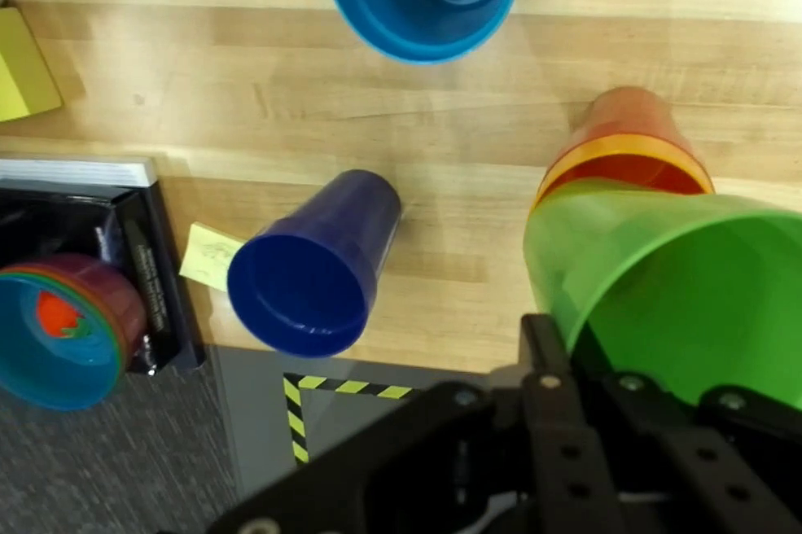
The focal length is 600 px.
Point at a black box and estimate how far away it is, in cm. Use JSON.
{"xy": [52, 221], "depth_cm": 47.6}
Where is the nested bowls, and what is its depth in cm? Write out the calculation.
Position in the image: (120, 293)
Edge pixels: (2, 388), (99, 261)
Apparent size = sqrt((99 - 2)^2 + (388 - 261)^2) = 160 px
Actual size ≈ 12.6 cm
Distance = focal length * actual size / apparent size = 600 * 12.6 / 160 = 47.2 cm
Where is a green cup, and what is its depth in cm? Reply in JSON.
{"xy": [752, 301], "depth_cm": 21.0}
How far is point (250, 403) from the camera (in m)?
1.977
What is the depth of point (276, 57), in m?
0.439
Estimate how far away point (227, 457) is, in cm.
212.8
